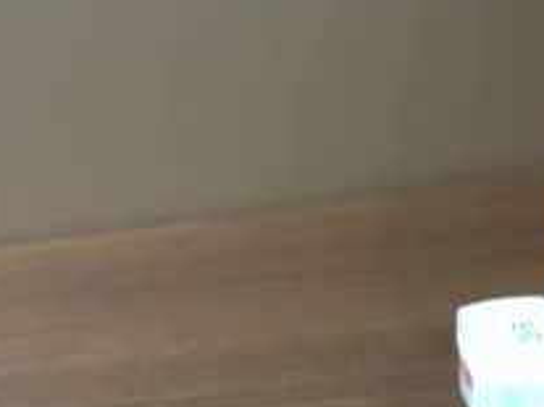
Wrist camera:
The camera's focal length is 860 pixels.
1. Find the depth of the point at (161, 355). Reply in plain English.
In this image, the depth of the point at (161, 355) is roughly 18.3 in.
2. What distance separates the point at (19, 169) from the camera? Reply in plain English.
The camera's distance to the point at (19, 169) comes out to 23.9 in.
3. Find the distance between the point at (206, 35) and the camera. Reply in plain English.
The depth at the point at (206, 35) is 22.9 in.
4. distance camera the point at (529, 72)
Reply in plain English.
The depth at the point at (529, 72) is 24.1 in.
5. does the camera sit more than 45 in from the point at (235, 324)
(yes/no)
No
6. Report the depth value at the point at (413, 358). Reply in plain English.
In this image, the depth of the point at (413, 358) is roughly 17.3 in.
